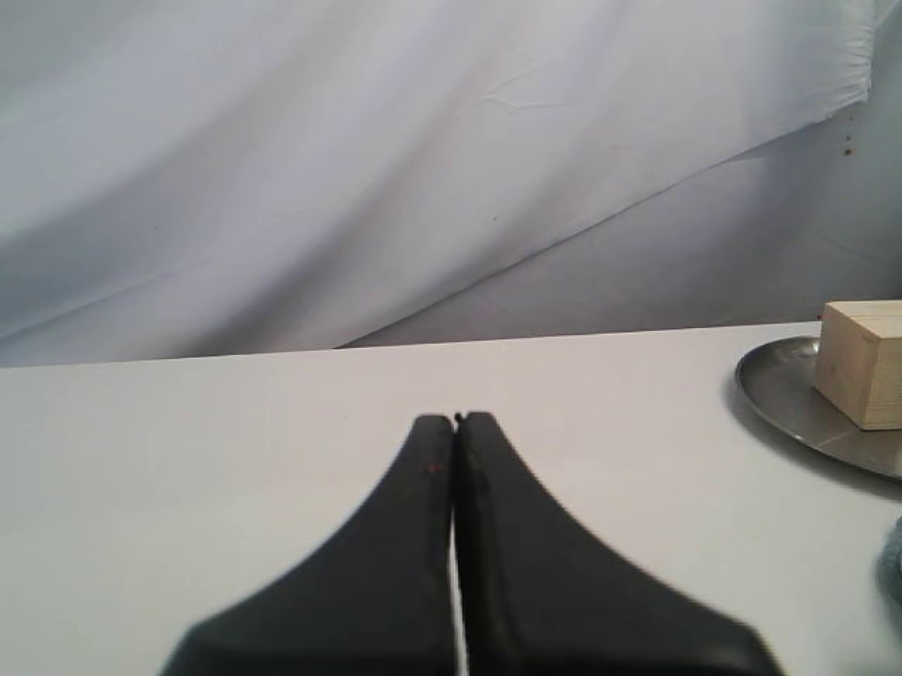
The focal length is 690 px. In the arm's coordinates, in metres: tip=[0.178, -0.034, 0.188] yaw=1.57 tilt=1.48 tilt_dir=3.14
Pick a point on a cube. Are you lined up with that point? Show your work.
Cube: pixel (863, 362)
Going straight down, the gripper lands: below the image
Offset right in the image ≈ 0.253 m
Offset up in the image ≈ 0.279 m
Image right, in the arm's axes = (cos(yaw), sin(yaw)) = (cos(1.57), sin(1.57)) = (0.001, 1.000)
Image up, in the arm's axes = (-sin(yaw), cos(yaw)) = (-1.000, 0.001)
Move = offset right × image right + offset up × image up = 0.253 × (0.001, 1.000) + 0.279 × (-1.000, 0.001) = (-0.279, 0.253) m
Target = tip + move = (0.178, -0.034) + (-0.279, 0.253) = (-0.101, 0.219) m
Distance to move = √((-0.279)² + 0.253²) = 0.377 m
Lined up (within 0.02 m)? 0.377 ≥ 0.02, so no
